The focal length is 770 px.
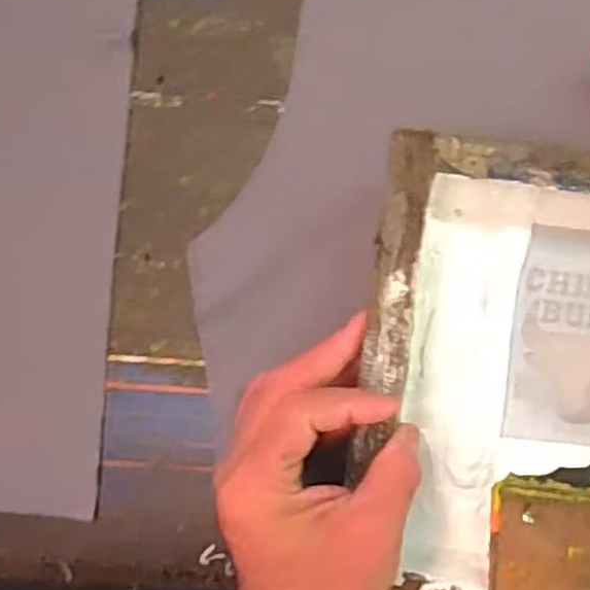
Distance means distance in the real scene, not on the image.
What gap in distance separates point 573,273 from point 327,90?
0.637 feet

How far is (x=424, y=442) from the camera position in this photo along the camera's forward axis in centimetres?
43.3

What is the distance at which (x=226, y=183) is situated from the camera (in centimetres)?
49.6

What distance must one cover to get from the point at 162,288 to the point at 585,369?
25.7 centimetres

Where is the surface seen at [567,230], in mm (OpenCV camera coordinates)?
(145, -35, 392)

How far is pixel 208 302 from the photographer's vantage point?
0.474 meters

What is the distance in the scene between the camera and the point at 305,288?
47.4 centimetres

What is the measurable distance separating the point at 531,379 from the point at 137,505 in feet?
0.813

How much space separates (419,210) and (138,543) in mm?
270

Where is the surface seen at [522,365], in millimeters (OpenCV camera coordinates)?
(126, 39, 412)

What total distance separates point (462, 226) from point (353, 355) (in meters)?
0.092

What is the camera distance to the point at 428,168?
1.194 feet

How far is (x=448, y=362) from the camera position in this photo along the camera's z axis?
0.420 m

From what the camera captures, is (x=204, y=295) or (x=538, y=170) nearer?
(x=538, y=170)

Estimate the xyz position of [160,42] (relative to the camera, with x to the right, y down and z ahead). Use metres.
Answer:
(-0.080, -0.157, 0.513)

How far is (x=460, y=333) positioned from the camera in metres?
0.416

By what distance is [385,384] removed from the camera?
386mm

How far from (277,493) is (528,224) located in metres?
0.186

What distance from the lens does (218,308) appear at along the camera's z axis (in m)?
0.472
